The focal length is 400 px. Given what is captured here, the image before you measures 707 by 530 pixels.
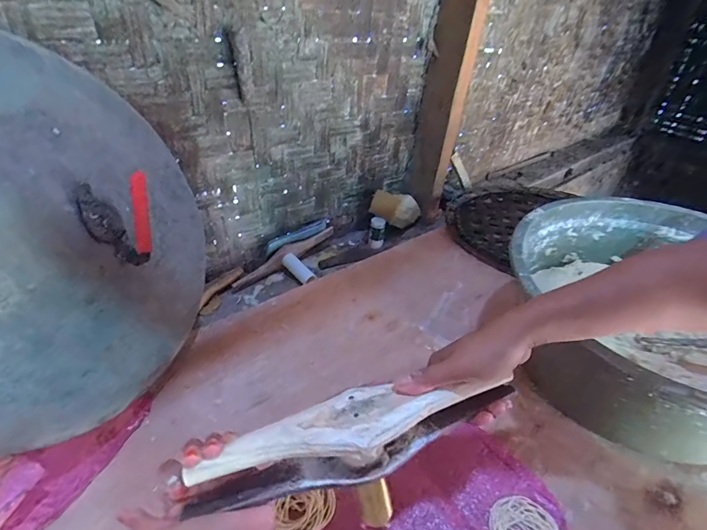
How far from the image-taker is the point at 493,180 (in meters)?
1.320

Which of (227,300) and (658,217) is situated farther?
(227,300)

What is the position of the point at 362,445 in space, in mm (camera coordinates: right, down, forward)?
(7, 145, 318)

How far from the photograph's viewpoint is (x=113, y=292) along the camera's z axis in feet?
1.435

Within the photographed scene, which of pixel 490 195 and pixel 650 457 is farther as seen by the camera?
pixel 490 195

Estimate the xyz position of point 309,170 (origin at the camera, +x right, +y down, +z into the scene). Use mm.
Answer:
(-97, -209, 875)

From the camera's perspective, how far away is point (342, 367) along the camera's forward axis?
59.6 centimetres

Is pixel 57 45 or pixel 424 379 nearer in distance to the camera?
pixel 424 379

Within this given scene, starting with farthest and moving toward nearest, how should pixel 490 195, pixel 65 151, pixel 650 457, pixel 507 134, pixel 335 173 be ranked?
1. pixel 507 134
2. pixel 490 195
3. pixel 335 173
4. pixel 650 457
5. pixel 65 151

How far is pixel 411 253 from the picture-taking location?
2.662ft

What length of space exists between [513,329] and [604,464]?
294 millimetres

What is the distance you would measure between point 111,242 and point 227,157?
0.348 metres

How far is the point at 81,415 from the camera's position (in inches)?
16.93

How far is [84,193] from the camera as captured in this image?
41.2 centimetres

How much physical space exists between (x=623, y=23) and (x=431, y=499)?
1418mm

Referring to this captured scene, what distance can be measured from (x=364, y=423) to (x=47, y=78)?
1.608 feet

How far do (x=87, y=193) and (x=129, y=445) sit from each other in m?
0.301

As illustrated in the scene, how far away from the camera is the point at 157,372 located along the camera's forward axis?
531mm

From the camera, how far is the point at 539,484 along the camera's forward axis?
469 millimetres

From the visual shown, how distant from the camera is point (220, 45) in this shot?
24.92 inches

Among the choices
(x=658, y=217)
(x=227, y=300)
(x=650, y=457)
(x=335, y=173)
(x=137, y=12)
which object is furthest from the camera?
(x=335, y=173)

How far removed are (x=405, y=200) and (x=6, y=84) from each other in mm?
747

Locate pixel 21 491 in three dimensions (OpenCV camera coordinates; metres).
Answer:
(-0.326, 0.222, 0.388)
